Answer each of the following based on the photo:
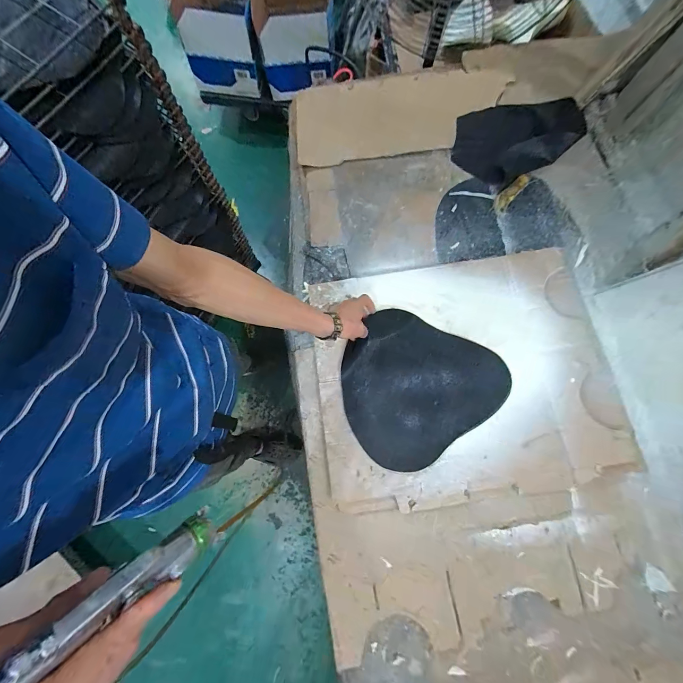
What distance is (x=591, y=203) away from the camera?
788 mm

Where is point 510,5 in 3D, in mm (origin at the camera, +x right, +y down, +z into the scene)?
(599, -1194, 1052)

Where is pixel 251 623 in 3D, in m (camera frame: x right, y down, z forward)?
(-0.353, 1.105, 1.161)

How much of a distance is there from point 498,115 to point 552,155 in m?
0.174

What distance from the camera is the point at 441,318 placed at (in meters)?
0.684

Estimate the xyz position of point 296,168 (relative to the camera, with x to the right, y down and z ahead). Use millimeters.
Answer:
(-129, -493, 841)

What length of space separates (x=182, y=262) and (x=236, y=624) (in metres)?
1.437

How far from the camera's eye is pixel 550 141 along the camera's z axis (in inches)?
29.51

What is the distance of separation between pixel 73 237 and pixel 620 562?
0.981 m

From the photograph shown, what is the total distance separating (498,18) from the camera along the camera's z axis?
3.325ft

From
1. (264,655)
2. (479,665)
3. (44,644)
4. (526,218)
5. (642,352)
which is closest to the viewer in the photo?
(44,644)

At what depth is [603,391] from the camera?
0.618m

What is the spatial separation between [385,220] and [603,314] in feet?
1.814

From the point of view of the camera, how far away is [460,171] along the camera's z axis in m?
0.769

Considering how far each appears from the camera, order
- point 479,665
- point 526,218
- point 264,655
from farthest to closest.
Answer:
1. point 264,655
2. point 526,218
3. point 479,665

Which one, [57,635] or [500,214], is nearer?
[57,635]

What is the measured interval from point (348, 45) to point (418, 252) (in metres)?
1.796

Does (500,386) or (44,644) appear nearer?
(44,644)

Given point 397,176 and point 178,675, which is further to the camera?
point 178,675

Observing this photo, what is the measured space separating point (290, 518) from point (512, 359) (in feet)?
3.598

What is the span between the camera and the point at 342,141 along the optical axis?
2.927 ft

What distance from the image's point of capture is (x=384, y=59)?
1.244 meters

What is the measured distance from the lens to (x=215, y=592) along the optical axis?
115.6 cm
